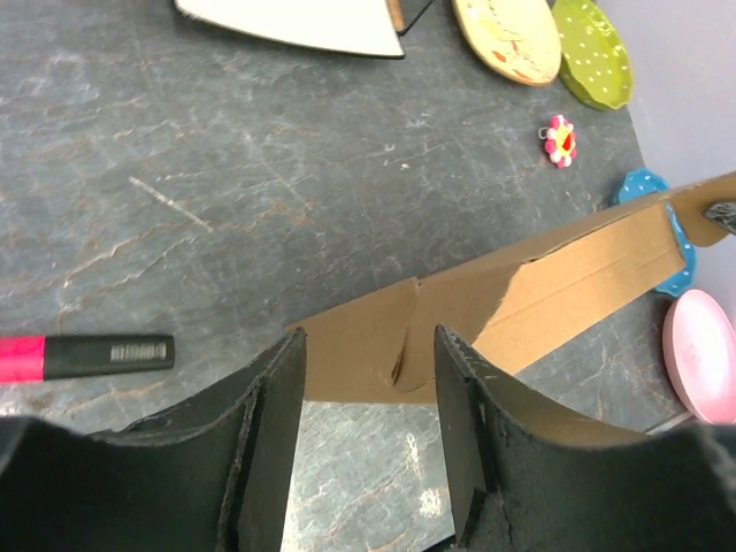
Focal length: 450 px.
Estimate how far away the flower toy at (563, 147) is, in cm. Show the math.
Real span ≈ 6.6 cm
Edge pixels: (551, 118), (570, 164)
Apparent span = √((570 - 551)² + (164 - 118)²) = 50 px
Distance = focal length × real span / apparent span = 450 × 6.6 / 50 = 59.4 cm
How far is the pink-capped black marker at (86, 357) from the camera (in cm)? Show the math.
Real span ≈ 2.4 cm
Edge pixels: (86, 336), (87, 375)
Apparent span = √((87 - 86)² + (375 - 336)²) = 39 px
Distance = focal length × real span / apparent span = 450 × 2.4 / 39 = 27.7 cm
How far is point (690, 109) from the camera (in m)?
0.703
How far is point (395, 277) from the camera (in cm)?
42.7
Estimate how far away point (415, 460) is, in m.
0.396
